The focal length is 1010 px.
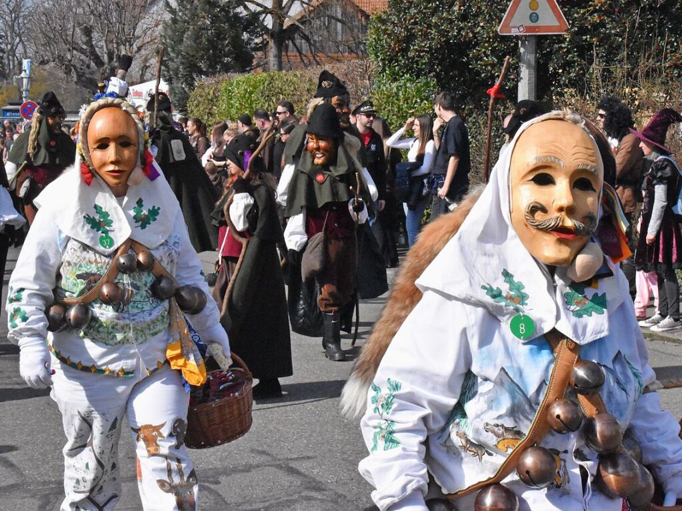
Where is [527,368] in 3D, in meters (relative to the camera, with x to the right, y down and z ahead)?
(0.44, 0.27, 2.37)

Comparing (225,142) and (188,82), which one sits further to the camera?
(188,82)

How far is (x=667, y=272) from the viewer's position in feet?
27.1

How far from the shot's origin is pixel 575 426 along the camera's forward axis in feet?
7.55

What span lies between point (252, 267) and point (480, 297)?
4.23 meters

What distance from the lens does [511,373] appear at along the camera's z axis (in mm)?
2361

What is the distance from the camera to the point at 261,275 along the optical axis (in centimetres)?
656

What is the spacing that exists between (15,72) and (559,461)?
60583mm

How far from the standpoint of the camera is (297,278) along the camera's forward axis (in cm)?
778

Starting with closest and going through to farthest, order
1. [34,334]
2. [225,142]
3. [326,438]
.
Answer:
[34,334] < [326,438] < [225,142]

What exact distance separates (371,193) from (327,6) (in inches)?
1261

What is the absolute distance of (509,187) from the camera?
2.45m

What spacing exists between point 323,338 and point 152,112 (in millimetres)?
3605

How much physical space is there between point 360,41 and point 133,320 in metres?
26.1

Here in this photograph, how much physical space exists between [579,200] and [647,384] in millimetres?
531

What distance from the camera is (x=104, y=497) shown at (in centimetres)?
365

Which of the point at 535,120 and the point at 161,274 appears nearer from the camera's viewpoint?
the point at 535,120

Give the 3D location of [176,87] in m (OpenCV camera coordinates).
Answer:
(-5.76, -5.87, 35.16)

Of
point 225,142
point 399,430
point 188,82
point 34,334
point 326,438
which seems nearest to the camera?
point 399,430

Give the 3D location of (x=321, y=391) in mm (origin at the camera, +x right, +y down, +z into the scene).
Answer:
(-130, 913, 6750)

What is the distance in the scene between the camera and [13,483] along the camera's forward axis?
16.4 feet

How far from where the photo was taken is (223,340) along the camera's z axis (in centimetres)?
398
